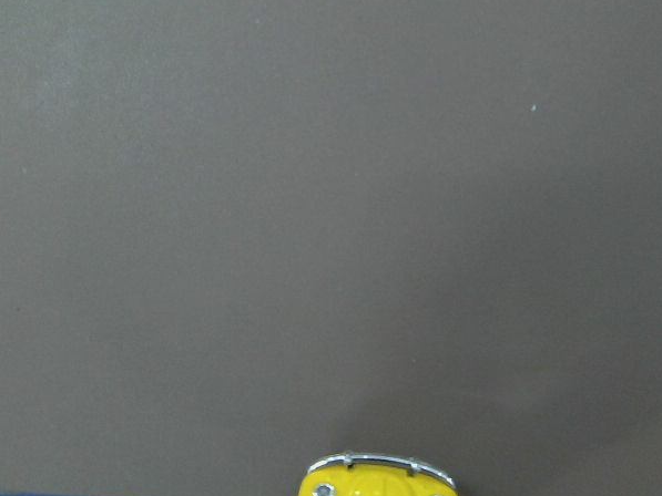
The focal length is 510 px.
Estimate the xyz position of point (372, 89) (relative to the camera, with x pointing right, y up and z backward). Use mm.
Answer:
(14, 56, -181)

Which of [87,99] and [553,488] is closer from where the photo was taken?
[553,488]

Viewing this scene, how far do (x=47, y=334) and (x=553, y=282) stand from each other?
0.570ft

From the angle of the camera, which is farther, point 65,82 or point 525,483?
point 65,82

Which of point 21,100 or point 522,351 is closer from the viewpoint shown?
point 522,351

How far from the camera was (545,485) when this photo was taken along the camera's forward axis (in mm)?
164

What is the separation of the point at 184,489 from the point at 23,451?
0.191 feet

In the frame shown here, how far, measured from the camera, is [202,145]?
0.599ft

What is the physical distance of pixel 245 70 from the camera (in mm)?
185

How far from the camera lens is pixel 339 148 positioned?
179mm

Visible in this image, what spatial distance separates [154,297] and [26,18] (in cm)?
11.6

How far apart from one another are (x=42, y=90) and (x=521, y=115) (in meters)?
0.172

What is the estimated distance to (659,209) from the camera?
17.1cm

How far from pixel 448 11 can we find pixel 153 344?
6.11 inches

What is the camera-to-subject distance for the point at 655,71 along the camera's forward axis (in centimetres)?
17.6

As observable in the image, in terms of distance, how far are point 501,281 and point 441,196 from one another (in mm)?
35

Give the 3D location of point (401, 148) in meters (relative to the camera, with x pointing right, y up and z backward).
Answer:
(0.024, 0.034, -0.178)

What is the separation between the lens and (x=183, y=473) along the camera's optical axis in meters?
0.171

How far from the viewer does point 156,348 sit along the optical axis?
0.176 m

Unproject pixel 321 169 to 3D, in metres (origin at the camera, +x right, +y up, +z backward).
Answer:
(-0.003, 0.027, -0.179)

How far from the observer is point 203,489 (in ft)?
0.559
